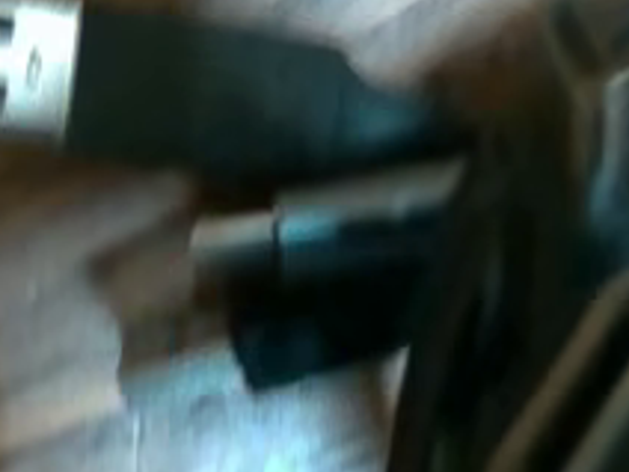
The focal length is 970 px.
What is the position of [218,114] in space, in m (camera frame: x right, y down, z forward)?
(-0.009, -0.012, 0.097)

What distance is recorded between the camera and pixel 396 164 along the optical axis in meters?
0.103

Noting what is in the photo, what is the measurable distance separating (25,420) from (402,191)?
48mm

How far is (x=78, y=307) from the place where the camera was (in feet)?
0.339

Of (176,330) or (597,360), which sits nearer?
(597,360)

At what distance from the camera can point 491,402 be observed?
88 mm

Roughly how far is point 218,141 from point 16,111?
19 mm

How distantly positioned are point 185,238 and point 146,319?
10mm

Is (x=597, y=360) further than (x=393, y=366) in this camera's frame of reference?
No

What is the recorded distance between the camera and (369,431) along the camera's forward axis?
118mm

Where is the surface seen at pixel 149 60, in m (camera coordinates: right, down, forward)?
(-0.016, -0.017, 0.095)

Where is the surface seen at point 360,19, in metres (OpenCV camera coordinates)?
(0.005, -0.022, 0.100)

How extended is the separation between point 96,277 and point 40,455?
0.022 meters

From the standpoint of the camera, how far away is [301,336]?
10.5cm

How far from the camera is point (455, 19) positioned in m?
0.102

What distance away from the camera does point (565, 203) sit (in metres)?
0.088

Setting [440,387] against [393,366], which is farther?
[393,366]

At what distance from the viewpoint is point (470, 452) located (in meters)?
0.087

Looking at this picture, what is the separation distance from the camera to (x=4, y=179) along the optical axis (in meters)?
0.097

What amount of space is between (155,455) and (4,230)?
0.032 metres
